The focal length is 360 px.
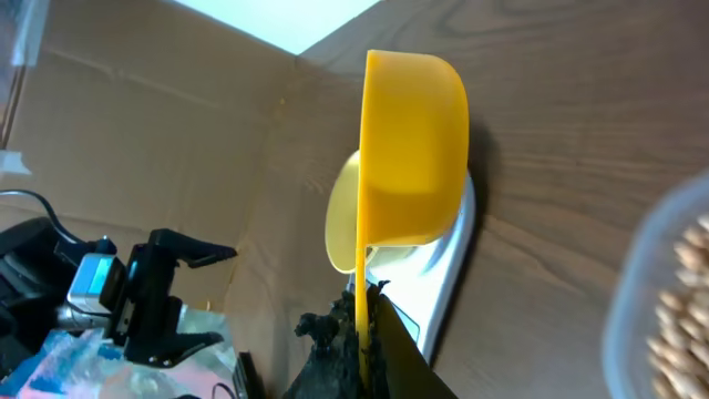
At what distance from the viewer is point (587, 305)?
22.2 cm

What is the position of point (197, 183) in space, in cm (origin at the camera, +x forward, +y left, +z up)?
(102.0, 43.6, 4.0)

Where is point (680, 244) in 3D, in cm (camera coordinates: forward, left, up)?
(13.9, -12.9, -1.8)

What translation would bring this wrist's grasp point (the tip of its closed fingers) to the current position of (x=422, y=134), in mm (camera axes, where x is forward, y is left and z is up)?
(4, -20, 52)

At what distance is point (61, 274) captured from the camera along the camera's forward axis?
0.35m

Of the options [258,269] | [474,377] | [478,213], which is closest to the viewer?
[474,377]

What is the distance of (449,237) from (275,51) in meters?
0.92

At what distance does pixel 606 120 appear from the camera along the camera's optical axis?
0.784 ft

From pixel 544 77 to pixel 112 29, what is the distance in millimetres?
1009

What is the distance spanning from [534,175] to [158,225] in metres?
0.99

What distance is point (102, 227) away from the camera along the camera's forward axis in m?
0.95

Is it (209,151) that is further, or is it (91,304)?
(209,151)

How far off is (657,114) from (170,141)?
1024 millimetres

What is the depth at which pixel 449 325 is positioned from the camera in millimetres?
313

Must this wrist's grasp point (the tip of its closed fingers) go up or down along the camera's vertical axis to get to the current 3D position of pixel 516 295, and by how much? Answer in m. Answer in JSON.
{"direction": "down", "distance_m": 0.038}

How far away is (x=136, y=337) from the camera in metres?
0.34

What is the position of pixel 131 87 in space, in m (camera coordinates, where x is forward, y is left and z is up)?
(0.920, 0.567, 0.285)

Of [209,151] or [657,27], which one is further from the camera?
[209,151]

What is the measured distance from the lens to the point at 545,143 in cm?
27.4

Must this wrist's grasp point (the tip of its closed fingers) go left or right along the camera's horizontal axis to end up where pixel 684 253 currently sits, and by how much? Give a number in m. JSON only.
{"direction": "right", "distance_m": 0.130}

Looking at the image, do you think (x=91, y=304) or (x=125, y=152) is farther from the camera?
(x=125, y=152)

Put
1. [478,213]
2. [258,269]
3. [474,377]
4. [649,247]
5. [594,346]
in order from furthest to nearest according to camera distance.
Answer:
[258,269], [478,213], [474,377], [594,346], [649,247]

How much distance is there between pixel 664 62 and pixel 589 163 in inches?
2.78

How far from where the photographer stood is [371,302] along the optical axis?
88 mm

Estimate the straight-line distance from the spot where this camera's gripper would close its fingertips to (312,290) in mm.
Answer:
491

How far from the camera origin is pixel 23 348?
13.82 inches

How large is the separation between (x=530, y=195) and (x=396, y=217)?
0.22 meters
